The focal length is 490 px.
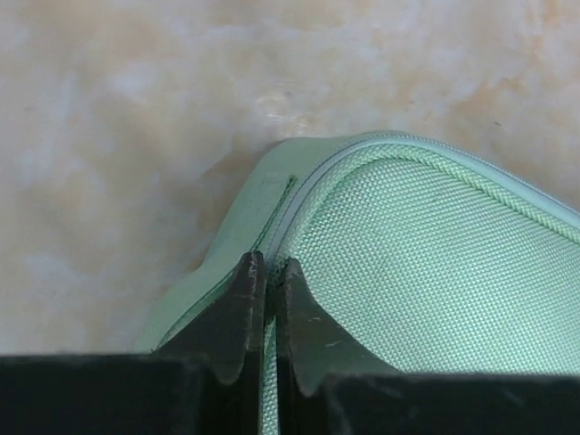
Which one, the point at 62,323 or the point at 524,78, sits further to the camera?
the point at 524,78

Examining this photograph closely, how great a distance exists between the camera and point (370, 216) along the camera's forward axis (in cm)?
15.8

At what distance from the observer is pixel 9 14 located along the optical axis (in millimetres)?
194

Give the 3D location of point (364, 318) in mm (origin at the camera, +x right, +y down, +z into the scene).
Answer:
(24, 33, 162)

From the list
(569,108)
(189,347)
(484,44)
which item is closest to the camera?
(189,347)

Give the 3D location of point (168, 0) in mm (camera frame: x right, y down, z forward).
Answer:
(-55, -97, 215)

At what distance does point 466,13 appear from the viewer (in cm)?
27.1

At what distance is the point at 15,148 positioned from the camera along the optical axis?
0.655ft

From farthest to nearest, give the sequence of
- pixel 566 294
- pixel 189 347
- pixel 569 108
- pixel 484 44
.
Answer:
pixel 569 108 → pixel 484 44 → pixel 566 294 → pixel 189 347

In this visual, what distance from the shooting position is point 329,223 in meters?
0.153

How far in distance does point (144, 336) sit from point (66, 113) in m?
0.103

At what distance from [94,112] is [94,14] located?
0.137 ft

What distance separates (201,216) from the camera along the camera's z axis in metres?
0.230

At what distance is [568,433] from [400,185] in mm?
132

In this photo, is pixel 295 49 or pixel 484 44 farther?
pixel 484 44

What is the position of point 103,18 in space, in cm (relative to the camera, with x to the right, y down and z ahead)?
(-8.1, -8.6, 20.6)

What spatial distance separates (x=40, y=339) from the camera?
0.211 meters

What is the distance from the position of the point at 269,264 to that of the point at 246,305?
0.119 ft

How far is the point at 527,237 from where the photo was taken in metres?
0.183

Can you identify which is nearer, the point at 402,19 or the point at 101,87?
the point at 101,87

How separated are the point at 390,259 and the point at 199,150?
10.8 cm

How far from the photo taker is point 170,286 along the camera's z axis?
0.228 meters

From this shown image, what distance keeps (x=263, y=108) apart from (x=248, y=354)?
0.175 metres
